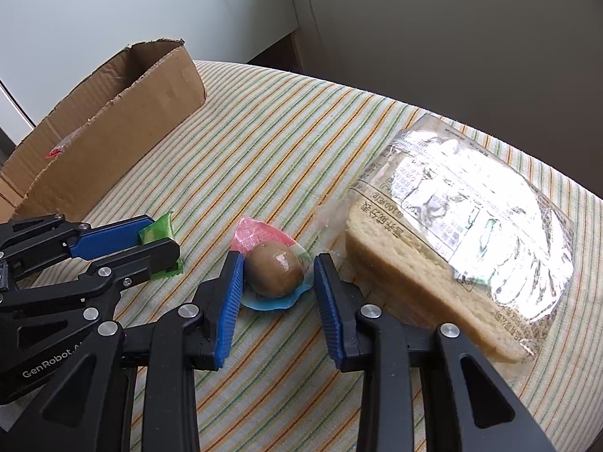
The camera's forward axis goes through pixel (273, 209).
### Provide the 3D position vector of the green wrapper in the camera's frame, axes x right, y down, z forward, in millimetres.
[-70, 22, 154]

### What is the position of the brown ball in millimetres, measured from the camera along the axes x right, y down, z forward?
[-1, 33, 115]

